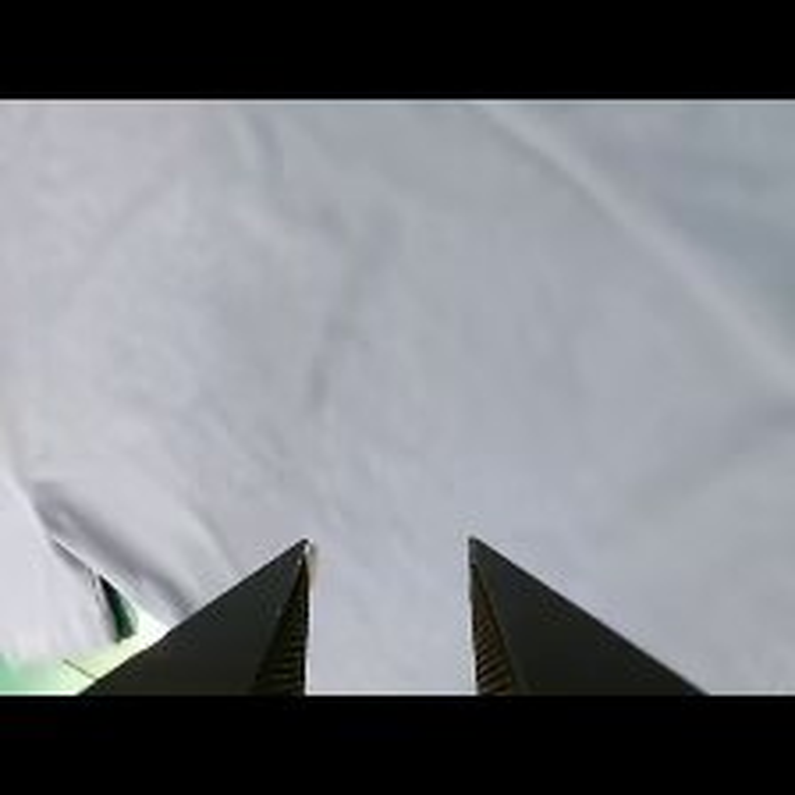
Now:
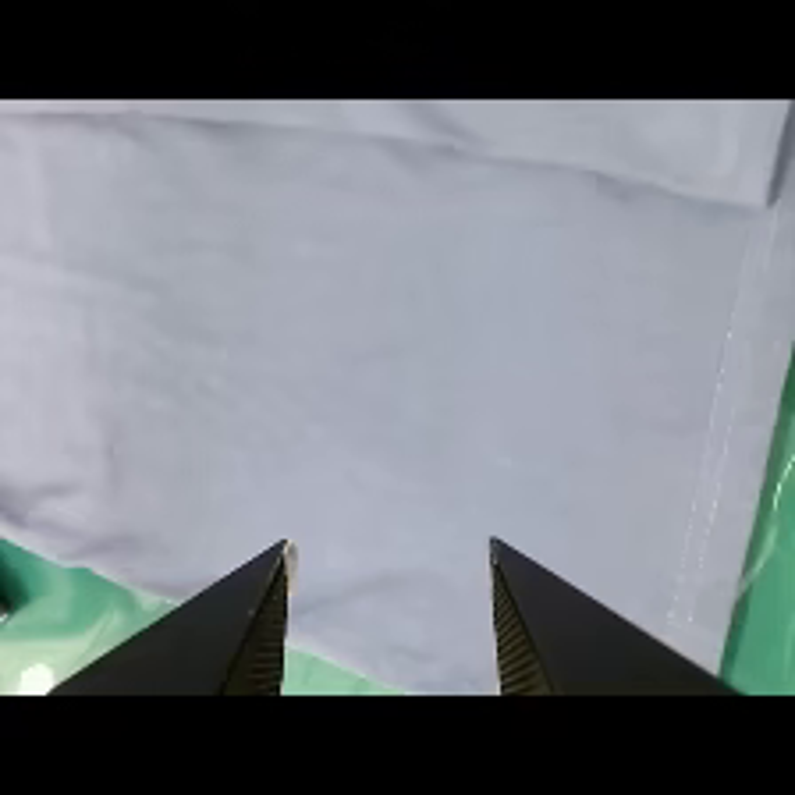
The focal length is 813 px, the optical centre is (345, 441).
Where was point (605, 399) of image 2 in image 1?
[678, 482]
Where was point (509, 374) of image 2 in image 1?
[583, 440]
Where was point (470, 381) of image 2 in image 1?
[543, 440]
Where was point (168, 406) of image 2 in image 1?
[252, 410]
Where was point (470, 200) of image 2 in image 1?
[563, 263]
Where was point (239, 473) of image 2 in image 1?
[312, 485]
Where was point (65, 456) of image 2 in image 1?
[156, 438]
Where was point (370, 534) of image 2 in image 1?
[430, 564]
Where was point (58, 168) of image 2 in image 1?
[169, 171]
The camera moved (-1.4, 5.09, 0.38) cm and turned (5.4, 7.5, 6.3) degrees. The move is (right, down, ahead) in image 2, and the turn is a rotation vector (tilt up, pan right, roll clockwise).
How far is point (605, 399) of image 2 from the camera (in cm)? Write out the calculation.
In image 1: (678, 482)
Lens distortion: small
Corrected for the turn = (678, 482) rotated by (-5.4, -7.5, -6.3) degrees = (568, 526)
Disparity in y = 526 - 399 = 127 px
Pixels from centre = 526 - 441 = 85 px
Depth = (focal length × move down - pixels from centre × move ahead) / disparity = (813 × 5.09 - 85 × 0.38) / 127 = (4138.17 - 32.3) / 127 = 4105.87 / 127 = 32.3 cm
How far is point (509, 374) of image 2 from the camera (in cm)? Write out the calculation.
In image 1: (583, 440)
Lens distortion: small
Corrected for the turn = (583, 440) rotated by (-5.4, -7.5, -6.3) degrees = (474, 496)
Disparity in y = 496 - 374 = 122 px
Pixels from centre = 496 - 441 = 55 px
Depth = (focal length × move down - pixels from centre × move ahead) / disparity = (813 × 5.09 - 55 × 0.38) / 122 = (4138.17 - 20.9) / 122 = 4117.27 / 122 = 33.7 cm
